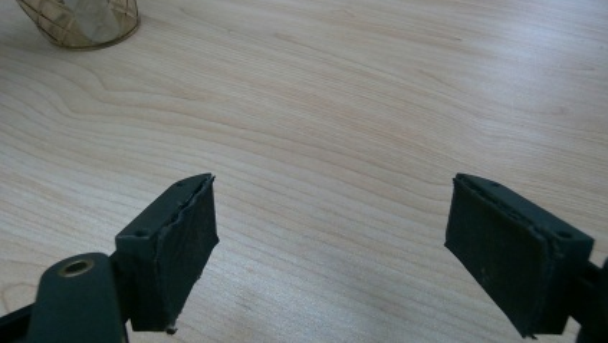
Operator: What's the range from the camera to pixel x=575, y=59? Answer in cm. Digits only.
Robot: 24.1
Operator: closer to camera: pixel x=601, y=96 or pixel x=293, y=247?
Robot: pixel x=293, y=247
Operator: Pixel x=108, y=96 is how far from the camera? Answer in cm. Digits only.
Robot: 20.0
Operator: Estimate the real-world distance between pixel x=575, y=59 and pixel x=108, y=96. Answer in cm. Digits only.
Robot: 34.2
